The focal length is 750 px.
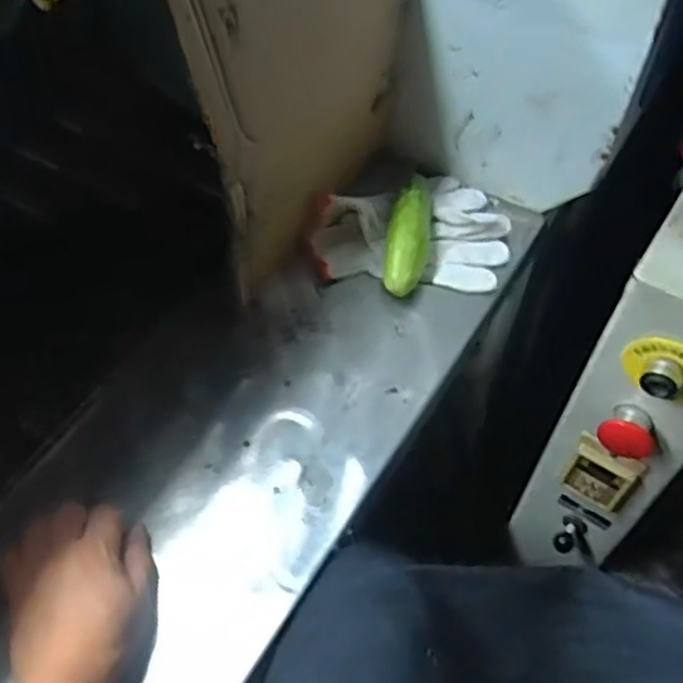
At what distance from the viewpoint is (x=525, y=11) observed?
61.2cm

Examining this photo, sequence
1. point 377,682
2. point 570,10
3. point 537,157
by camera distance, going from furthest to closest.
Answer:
1. point 537,157
2. point 570,10
3. point 377,682

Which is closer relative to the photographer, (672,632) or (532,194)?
(672,632)

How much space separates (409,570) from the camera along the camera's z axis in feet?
1.671

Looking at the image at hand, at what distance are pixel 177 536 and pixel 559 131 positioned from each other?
473mm

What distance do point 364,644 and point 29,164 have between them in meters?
0.655

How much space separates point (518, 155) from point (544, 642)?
1.407ft

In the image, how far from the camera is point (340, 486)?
569 mm

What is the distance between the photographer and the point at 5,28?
0.823 m

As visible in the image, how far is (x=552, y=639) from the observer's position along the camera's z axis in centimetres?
53.8

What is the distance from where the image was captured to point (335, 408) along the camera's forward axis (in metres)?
0.606

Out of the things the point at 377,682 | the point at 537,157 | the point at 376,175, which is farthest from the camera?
the point at 376,175

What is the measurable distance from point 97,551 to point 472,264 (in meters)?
0.410

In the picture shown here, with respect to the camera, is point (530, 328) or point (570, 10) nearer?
point (570, 10)

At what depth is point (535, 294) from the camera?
93.1 centimetres

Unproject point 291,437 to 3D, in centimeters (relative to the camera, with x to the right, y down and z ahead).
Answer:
(-4.0, 7.6, 59.0)

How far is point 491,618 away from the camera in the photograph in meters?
0.514

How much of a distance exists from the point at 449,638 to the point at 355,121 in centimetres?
44.6

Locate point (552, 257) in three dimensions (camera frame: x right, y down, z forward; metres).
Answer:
(0.252, -0.100, 0.897)

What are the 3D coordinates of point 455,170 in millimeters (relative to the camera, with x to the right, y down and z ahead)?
(114, -171, 755)

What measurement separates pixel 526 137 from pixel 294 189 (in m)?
0.225

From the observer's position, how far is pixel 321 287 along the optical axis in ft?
2.246

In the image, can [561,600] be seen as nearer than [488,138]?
Yes
